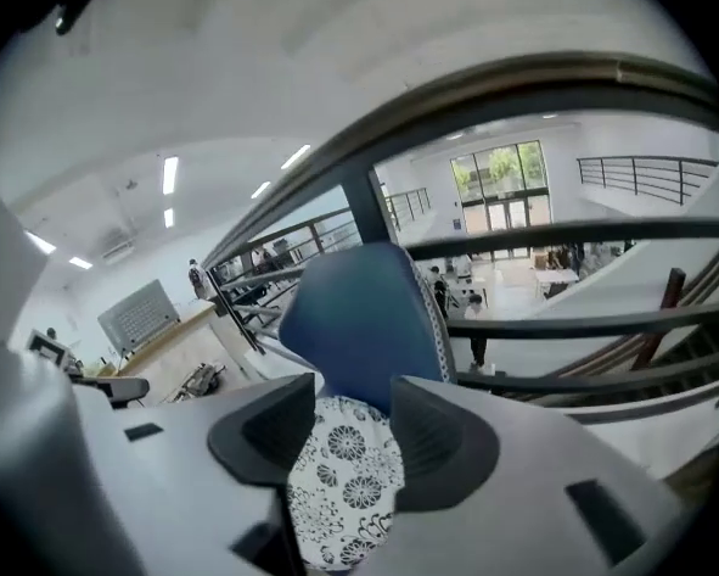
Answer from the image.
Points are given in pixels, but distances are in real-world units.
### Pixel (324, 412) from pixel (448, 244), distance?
It's about 50.4cm.

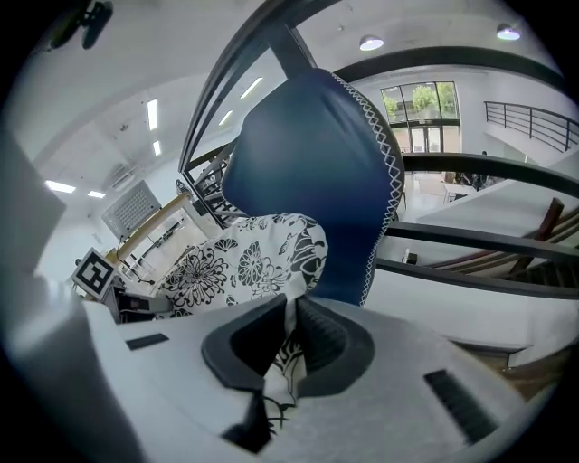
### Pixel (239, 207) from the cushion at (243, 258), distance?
It's about 24.4cm.

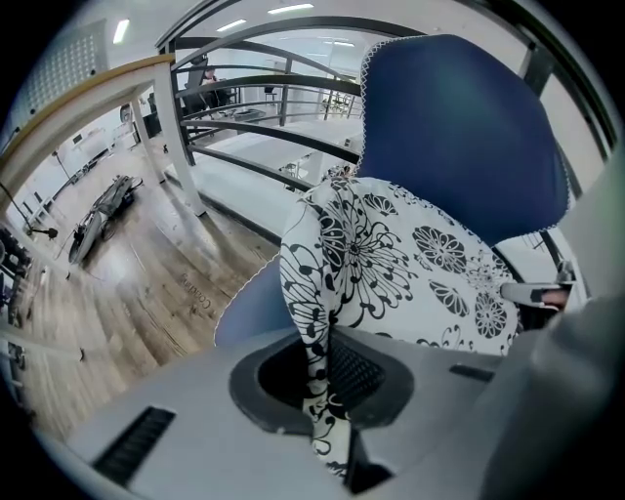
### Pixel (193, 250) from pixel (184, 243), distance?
It's about 8.4cm.

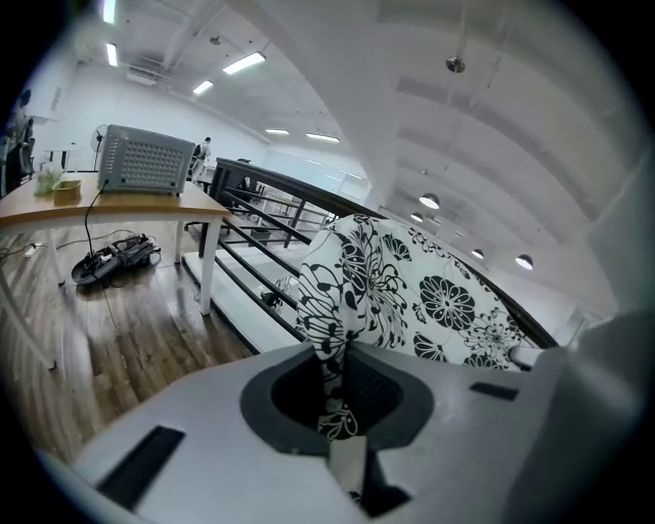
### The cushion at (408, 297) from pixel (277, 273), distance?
It's about 193.7cm.

